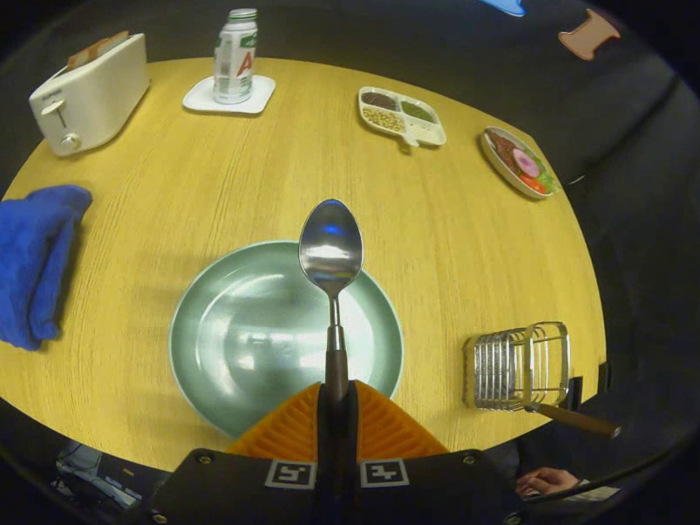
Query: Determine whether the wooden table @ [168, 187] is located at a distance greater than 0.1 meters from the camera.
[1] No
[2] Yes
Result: 2
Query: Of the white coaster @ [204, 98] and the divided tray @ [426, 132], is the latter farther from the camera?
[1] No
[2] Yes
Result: 2
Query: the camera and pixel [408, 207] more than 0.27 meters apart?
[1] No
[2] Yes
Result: 2
